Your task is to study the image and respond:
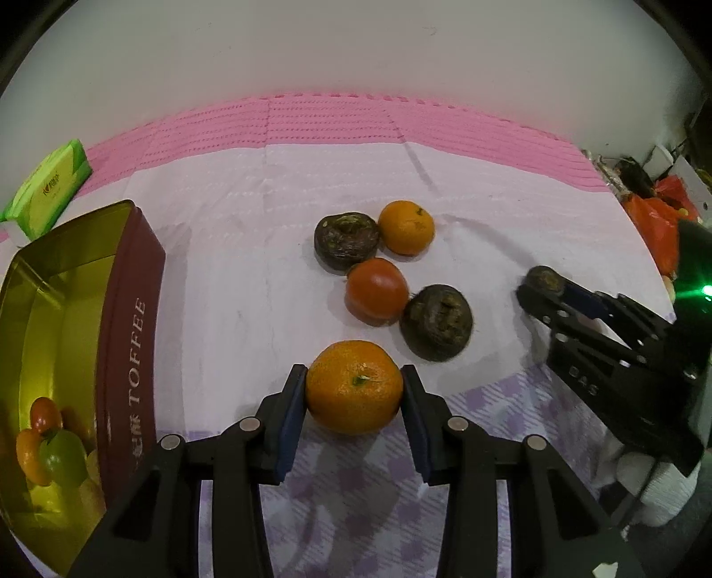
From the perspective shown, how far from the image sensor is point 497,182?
251 millimetres

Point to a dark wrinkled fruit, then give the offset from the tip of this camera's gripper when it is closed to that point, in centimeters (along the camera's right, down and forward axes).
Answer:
[345,241], offset (-0.5, -7.0, 2.7)

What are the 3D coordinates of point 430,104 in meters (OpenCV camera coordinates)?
(0.115, -0.296, 0.321)

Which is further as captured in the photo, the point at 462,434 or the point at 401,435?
the point at 401,435

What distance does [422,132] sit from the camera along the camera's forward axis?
27.5cm

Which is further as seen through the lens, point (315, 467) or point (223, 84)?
point (223, 84)

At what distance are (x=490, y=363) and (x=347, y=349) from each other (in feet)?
0.33

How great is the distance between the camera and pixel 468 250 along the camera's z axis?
191 millimetres

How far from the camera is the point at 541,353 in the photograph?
15.6 centimetres

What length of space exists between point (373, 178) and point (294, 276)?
0.386 feet

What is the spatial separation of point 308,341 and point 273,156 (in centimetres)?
18.0

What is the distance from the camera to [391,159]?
9.25 inches

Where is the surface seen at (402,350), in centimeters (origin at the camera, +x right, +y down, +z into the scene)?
(2.7, 2.7, 15.1)

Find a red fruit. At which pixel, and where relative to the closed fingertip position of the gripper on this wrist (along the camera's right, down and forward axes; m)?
(375, 291), offset (0.011, -0.040, 0.008)

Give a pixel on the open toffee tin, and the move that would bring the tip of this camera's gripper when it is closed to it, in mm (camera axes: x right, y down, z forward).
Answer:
(133,320), offset (-117, -25, -19)

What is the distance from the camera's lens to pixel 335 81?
28.8cm

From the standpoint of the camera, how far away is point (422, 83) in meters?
0.30

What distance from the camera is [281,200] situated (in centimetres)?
19.4

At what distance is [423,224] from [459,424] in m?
0.12

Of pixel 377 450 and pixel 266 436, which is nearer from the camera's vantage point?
pixel 266 436
